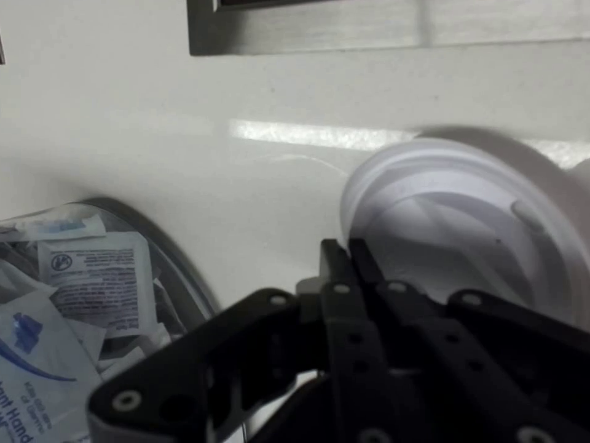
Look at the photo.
### Which is farther away in this picture, the surface at (155, 272) or the surface at (454, 157)?
The surface at (155, 272).

### Is the surface at (111, 306) located more distant from the camera compared to the surface at (562, 289)? True or false?
True.

### Would the surface at (196, 400) be more than 0.07 metres from the camera in this shot? True or false?
True.

### farther from camera: the table at (158, 122) than the surface at (559, 244)? True or false?
True.

### What distance separates the surface at (356, 333) from the camera?
0.101 metres.

